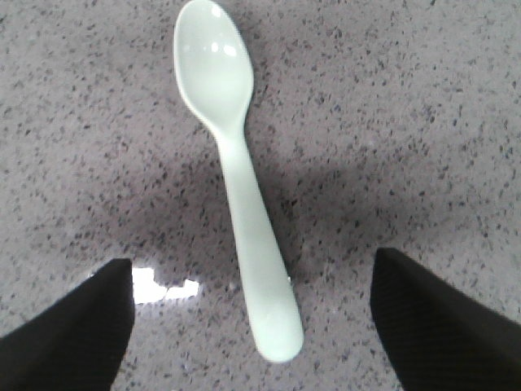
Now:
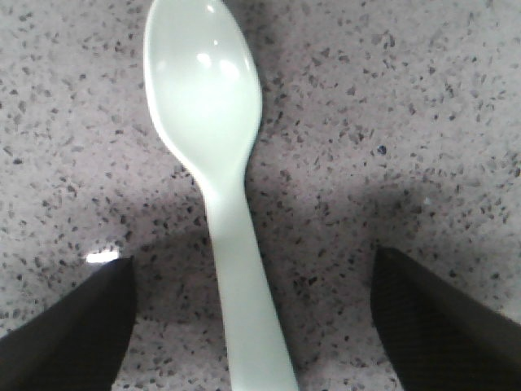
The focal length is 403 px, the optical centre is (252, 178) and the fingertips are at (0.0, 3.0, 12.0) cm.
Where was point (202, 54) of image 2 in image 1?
[212, 44]
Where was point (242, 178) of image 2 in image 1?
[242, 131]
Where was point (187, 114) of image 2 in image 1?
[203, 86]
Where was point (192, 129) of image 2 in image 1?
[207, 96]
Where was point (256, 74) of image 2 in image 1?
[249, 57]
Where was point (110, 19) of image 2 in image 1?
[148, 26]
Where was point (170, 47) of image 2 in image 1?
[191, 39]
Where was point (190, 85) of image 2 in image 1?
[205, 65]
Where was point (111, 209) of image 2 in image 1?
[152, 158]
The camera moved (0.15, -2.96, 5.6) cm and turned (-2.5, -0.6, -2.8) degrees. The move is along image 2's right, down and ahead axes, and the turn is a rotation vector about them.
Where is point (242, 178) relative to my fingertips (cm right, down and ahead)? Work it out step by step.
In image 1: (242, 131)
Lens distortion: small
Corrected for the turn = (242, 131) rotated by (2.5, 0.6, 2.8) degrees = (249, 113)
Parallax in y = 113 - 178 = -65 px
Pixels from centre = 113 - 178 = -65 px
Depth = (focal length × move down - pixels from centre × move ahead) / parallax = (403 × (-2.96) - (-65) × 5.6) / (-65) = (-1192.88 - (-364)) / (-65) = -828.88 / (-65) = 12.8 cm
Right of the camera = (x - centre x) × depth / focal length = (242 - 252) × 12.8 / 403 = -0.3 cm
Down from the camera = (y - centre y) × depth / focal length = (178 - 178) × 12.8 / 403 = 0.0 cm
Offset = (right, down, depth) - fingertips = (-0.3, 0.0, 12.8) - (0.0, 3.0, 12.0) = (-0.3, -3.0, 0.8) cm
Between the fingers? no
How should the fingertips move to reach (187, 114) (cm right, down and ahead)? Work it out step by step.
In image 1: (203, 86)
Lens distortion: small
Corrected for the turn = (203, 86) rotated by (2.5, 0.6, 2.8) degrees = (212, 65)
Parallax in y = 65 - 114 = -49 px
Pixels from centre = 65 - 178 = -113 px
Depth = (focal length × move down - pixels from centre × move ahead) / parallax = (403 × (-2.96) - (-113) × 5.6) / (-49) = (-1192.88 - (-632.8)) / (-49) = -560.08 / (-49) = 11.4 cm
Right of the camera = (x - centre x) × depth / focal length = (187 - 252) × 11.4 / 403 = -1.8 cm
Down from the camera = (y - centre y) × depth / focal length = (114 - 178) × 11.4 / 403 = -1.8 cm
Offset = (right, down, depth) - fingertips = (-1.8, -1.8, 11.4) - (0.0, 3.0, 12.0) = (-1.8, -4.8, -0.6) cm
Between the fingers? no
